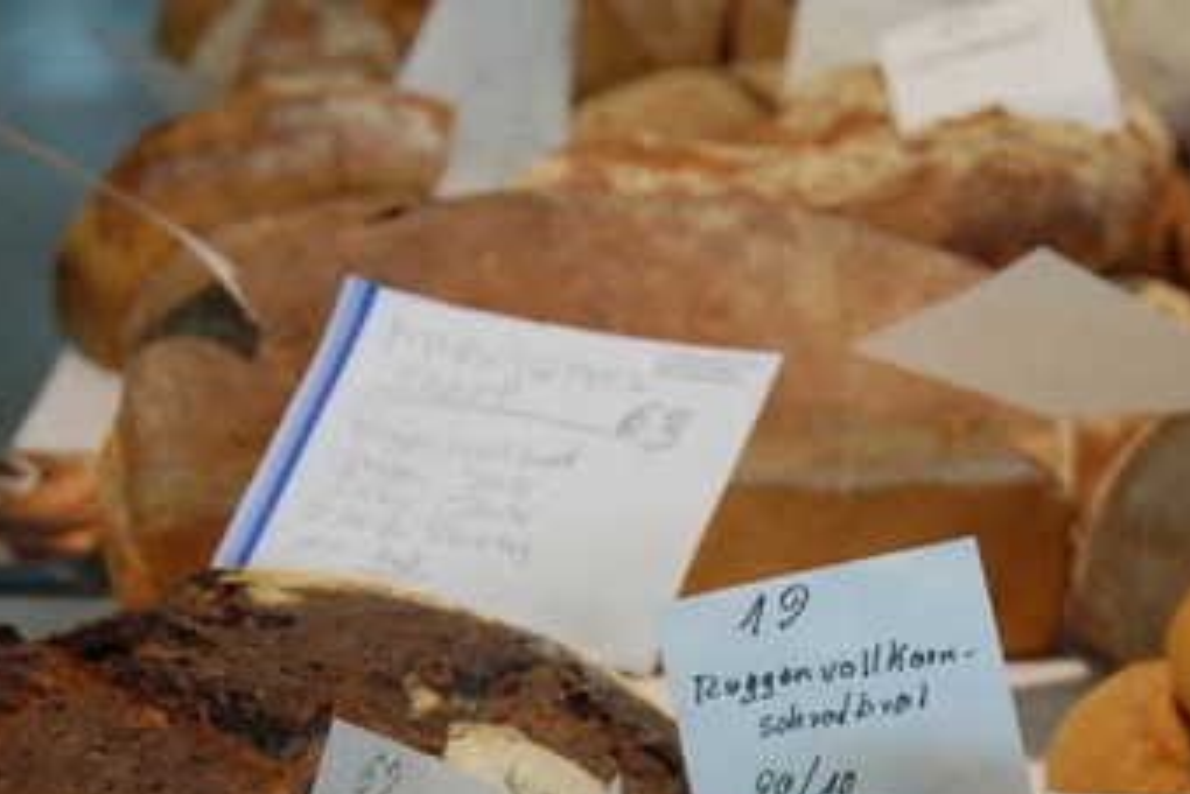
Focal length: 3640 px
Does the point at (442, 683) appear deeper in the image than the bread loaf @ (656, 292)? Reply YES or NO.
NO
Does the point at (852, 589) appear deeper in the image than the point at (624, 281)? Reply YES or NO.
NO
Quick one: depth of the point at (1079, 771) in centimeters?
99.3 cm
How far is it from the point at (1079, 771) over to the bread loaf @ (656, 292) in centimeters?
24.3 cm
